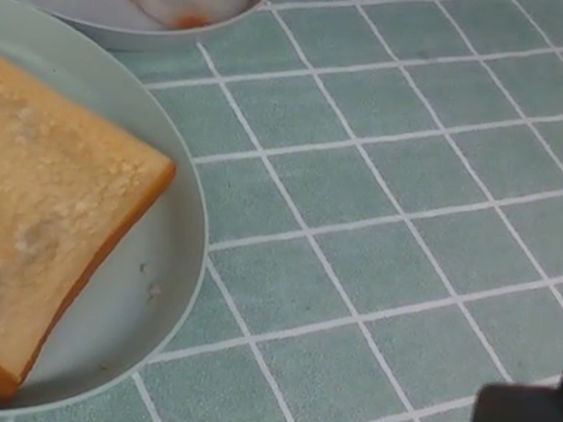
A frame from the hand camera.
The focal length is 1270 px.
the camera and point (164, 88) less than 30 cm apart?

no

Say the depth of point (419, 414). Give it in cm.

Somewhere near 48 cm.

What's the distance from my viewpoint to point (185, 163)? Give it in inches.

I'd estimate 18 in.

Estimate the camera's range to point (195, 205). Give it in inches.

That's 18 in.

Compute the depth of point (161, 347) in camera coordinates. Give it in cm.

I'd estimate 42 cm.

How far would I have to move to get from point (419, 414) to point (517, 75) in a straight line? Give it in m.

approx 0.25 m

